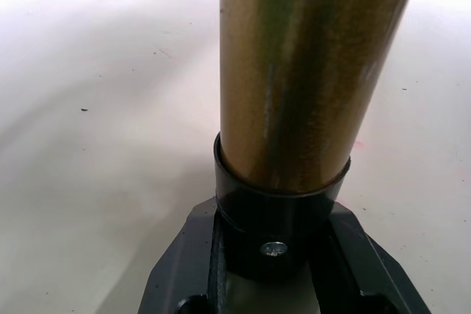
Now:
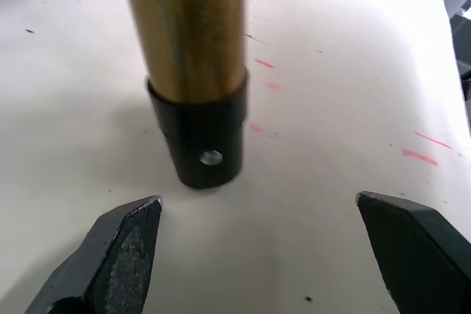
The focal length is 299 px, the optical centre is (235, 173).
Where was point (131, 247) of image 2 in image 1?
on the gripper
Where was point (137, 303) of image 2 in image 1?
on the gripper
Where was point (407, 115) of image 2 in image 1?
out of view
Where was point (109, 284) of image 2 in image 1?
on the gripper
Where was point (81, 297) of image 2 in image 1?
on the gripper
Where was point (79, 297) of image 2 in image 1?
on the gripper
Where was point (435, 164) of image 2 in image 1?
out of view
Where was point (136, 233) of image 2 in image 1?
on the gripper
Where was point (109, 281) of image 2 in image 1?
on the gripper
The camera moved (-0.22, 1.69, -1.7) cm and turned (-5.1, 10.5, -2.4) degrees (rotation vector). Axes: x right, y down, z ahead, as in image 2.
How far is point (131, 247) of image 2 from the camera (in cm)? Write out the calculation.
In image 1: it moves with the camera, so can't triangulate
Estimated depth ≈ 7.2 cm
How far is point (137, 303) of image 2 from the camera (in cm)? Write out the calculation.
In image 1: it moves with the camera, so can't triangulate
Estimated depth ≈ 7.4 cm
